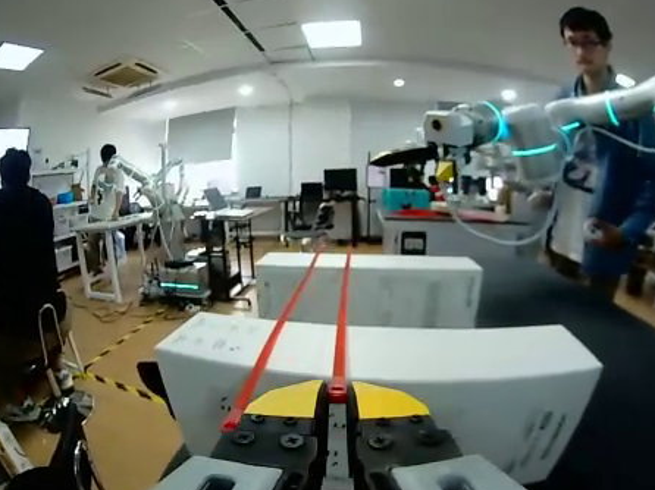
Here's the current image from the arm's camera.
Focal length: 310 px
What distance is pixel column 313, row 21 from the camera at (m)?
2.492 m

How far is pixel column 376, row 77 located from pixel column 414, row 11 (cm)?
174.7 cm

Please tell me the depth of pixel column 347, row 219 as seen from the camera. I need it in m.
5.148 m

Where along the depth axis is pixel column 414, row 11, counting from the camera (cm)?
221.0 cm

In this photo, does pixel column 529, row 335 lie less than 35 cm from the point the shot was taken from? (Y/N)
Y

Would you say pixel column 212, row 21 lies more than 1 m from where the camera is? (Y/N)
Y

